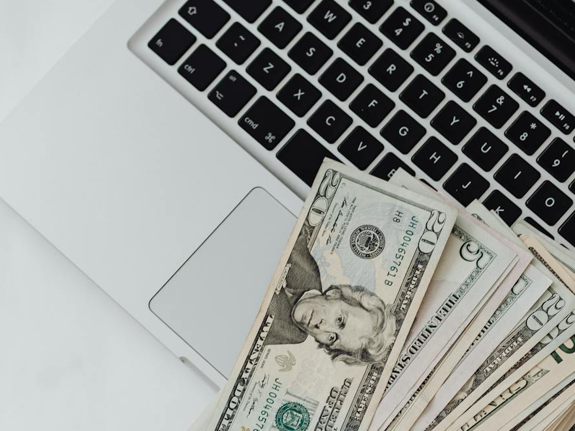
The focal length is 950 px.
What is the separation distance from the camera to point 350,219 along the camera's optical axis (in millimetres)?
649

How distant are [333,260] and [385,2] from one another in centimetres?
19

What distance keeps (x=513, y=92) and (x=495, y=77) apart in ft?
0.05

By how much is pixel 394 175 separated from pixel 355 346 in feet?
0.39

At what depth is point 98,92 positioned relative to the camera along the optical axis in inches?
26.1

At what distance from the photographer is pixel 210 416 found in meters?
0.62

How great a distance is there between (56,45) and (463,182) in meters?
0.31

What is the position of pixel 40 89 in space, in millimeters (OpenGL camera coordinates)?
(-172, 88, -658)

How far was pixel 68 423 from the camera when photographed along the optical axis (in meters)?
0.64

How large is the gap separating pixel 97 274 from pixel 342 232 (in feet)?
0.56

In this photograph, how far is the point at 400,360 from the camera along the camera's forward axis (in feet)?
2.12

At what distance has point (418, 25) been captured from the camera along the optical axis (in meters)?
0.69

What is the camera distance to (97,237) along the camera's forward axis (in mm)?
646

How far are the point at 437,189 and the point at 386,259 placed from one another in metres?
0.06

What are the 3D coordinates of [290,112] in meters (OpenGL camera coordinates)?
(0.00, 0.07, -0.67)

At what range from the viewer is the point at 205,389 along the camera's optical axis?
658 mm

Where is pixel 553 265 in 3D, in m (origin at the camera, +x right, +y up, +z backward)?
(0.17, -0.03, -0.65)

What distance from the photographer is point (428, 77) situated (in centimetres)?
68
